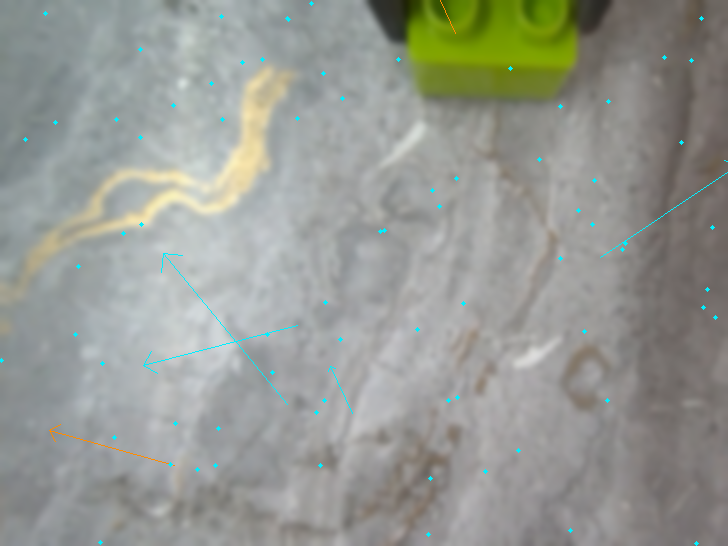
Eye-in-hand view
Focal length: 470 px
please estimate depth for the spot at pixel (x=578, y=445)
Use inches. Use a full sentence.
The spot at pixel (x=578, y=445) has a depth from the camera of 4.0 in.

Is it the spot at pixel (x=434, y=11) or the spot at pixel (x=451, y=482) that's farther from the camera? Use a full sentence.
Of the spot at pixel (x=434, y=11) and the spot at pixel (x=451, y=482), the one sitting further away is the spot at pixel (x=451, y=482).

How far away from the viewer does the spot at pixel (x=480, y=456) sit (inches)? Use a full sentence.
The depth at the spot at pixel (x=480, y=456) is 4.2 in.

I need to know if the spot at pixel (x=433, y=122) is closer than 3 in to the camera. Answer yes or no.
no

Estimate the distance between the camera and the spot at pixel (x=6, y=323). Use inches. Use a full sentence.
The camera sees the spot at pixel (x=6, y=323) at a depth of 4.8 in.

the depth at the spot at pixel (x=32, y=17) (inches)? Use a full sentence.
The spot at pixel (x=32, y=17) is at a depth of 4.6 in.

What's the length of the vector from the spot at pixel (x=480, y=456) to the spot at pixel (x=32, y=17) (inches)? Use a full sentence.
As the crow flies, the spot at pixel (x=480, y=456) to the spot at pixel (x=32, y=17) is 5.0 in.

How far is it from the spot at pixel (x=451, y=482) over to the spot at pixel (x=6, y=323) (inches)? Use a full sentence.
A straight line from the spot at pixel (x=451, y=482) to the spot at pixel (x=6, y=323) would be 3.9 in long.

